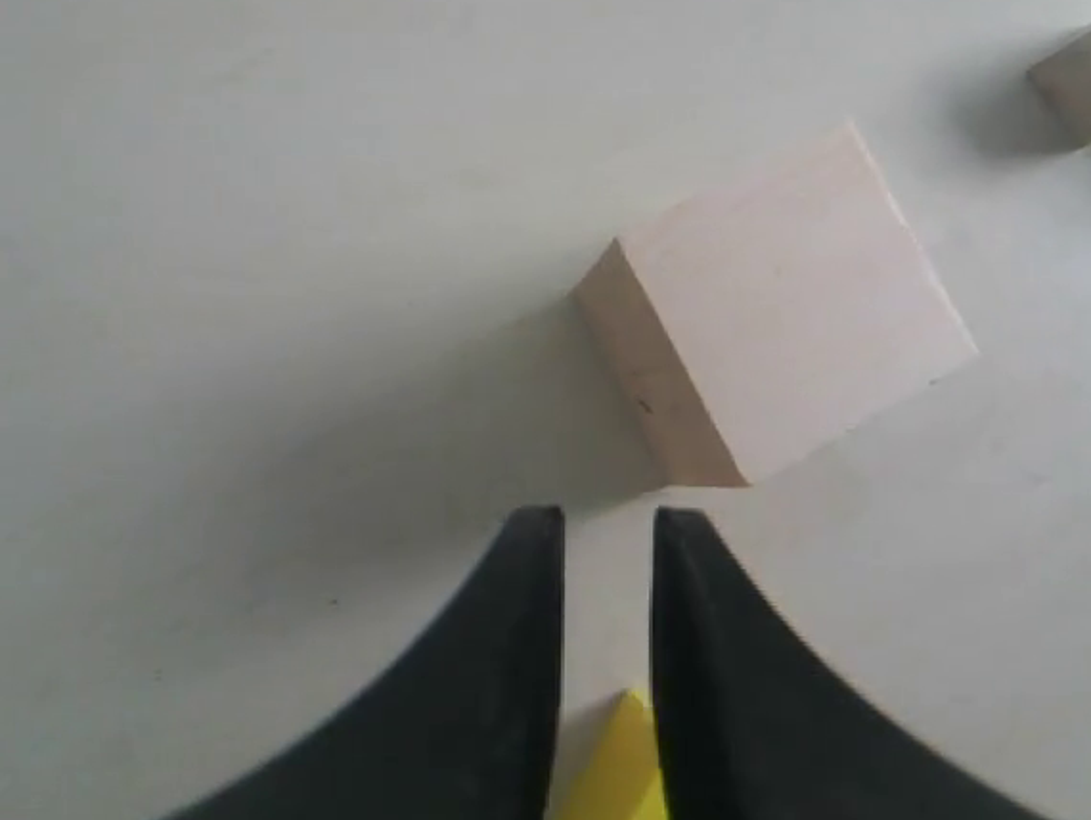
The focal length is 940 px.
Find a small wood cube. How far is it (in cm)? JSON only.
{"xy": [772, 311], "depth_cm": 25.8}
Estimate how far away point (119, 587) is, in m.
0.285
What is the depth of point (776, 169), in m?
0.267
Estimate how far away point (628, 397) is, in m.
0.314
